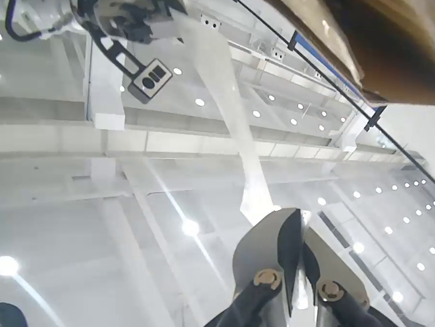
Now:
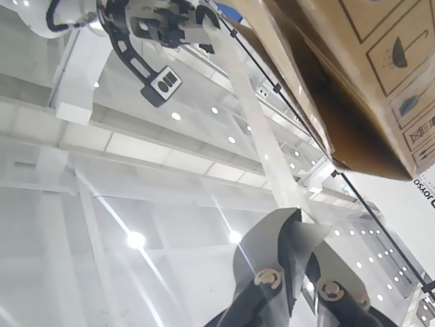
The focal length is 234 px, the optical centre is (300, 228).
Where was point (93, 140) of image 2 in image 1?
[133, 142]
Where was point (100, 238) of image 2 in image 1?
[160, 231]
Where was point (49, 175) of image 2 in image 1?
[105, 183]
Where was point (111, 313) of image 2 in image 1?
[183, 293]
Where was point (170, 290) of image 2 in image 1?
[227, 268]
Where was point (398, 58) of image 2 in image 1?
out of view
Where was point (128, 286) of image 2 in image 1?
[192, 269]
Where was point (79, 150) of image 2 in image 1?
[123, 155]
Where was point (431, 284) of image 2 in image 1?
out of view
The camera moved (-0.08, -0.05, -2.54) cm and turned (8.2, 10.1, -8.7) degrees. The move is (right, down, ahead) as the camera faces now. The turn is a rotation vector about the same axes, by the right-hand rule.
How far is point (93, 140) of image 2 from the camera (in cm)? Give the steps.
In image 1: (133, 142)
Lens distortion: too large to triangulate
Depth by eye ≈ 417.4 cm
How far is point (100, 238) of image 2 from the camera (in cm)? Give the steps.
In image 1: (160, 231)
Lens distortion: too large to triangulate
Depth by eye ≈ 382.3 cm
